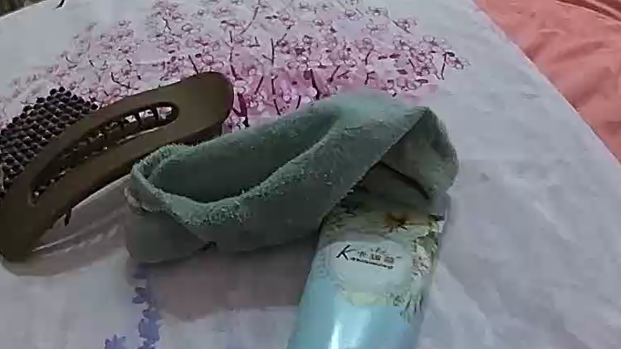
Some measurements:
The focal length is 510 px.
Operator: Which side of the brown hair clip do I nudge, right or left, so it ends up farther from the middle of the image?
Options: right | left
Robot: right
Operator: Does hugging the left side of the frame give more or less clearance from the brown hair clip than hugging the right side?
Options: less | more
Robot: less
